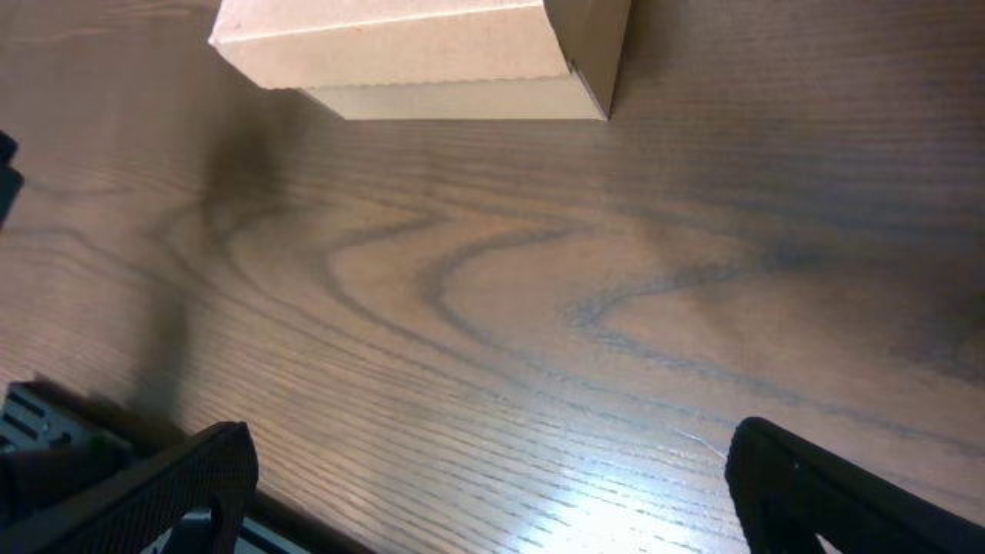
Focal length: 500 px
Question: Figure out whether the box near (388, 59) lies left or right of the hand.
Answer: left

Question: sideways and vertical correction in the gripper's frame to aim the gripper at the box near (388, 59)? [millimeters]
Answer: left 48 mm, then up 66 mm

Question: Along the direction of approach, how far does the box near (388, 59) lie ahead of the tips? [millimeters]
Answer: 183 mm

